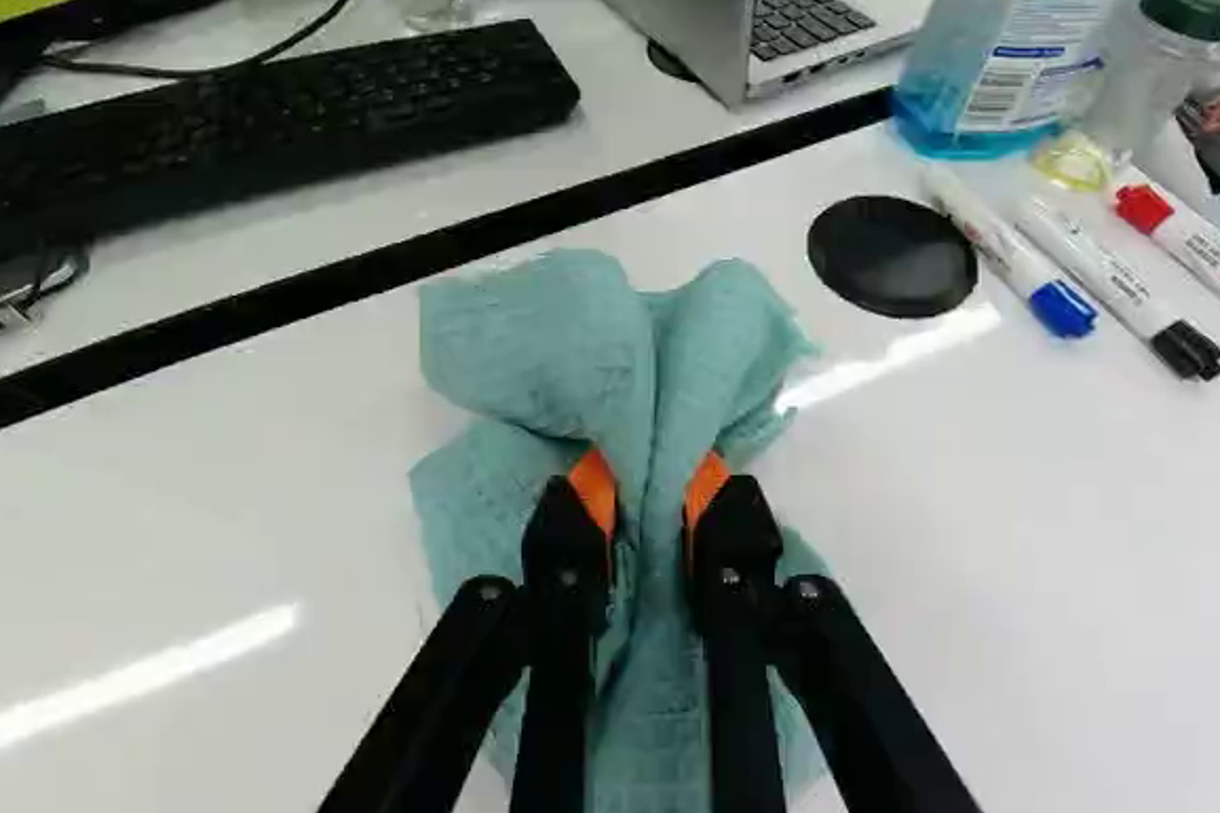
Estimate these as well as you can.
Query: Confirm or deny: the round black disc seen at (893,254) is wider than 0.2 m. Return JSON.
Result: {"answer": false}
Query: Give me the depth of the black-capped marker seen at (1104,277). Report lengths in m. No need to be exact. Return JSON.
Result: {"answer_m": 0.25}
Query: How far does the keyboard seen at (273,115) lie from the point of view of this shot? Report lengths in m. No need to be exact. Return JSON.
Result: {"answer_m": 0.29}
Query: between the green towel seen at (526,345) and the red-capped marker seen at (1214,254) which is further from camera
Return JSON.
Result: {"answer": "red-capped marker"}
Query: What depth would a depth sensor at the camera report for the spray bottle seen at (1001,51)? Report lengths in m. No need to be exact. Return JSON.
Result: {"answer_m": 0.26}
